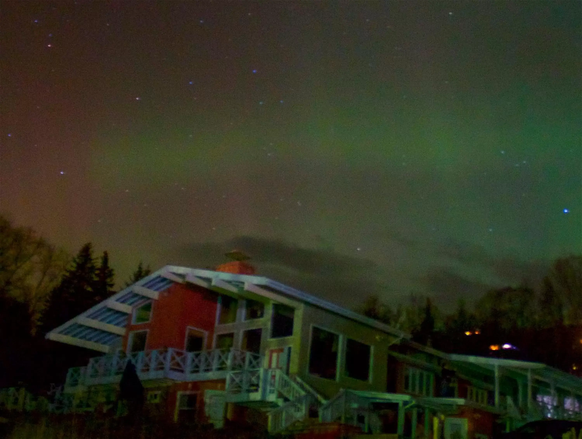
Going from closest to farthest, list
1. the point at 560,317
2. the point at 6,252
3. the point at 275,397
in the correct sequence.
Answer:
the point at 275,397 < the point at 6,252 < the point at 560,317

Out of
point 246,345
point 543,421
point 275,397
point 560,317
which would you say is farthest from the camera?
point 560,317

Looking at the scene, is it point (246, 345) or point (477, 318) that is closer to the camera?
point (246, 345)

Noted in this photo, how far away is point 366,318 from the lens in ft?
85.8

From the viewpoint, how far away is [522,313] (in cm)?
5534

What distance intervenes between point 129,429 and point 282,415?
248 inches

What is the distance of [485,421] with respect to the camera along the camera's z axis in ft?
81.8

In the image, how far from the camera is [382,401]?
22.8 m

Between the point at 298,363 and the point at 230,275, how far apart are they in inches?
163

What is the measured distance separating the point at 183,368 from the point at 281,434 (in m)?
8.74

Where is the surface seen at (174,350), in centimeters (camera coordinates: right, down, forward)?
(-429, 483, 2459)

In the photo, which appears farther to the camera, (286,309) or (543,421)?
(286,309)

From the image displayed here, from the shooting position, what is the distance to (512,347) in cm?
3634

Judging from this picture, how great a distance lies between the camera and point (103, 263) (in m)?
56.2

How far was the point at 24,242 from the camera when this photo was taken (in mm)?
43344

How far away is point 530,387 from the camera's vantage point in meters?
25.0

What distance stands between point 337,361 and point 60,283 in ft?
91.3

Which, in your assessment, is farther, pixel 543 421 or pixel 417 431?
pixel 417 431

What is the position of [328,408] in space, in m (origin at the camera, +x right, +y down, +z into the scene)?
(1.11, 5.65, 19.94)

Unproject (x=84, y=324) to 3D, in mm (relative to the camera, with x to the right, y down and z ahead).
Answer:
(-8575, 4374, 27734)

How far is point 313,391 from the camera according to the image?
2180 centimetres

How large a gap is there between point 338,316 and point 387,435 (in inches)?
427

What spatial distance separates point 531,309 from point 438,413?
34045mm
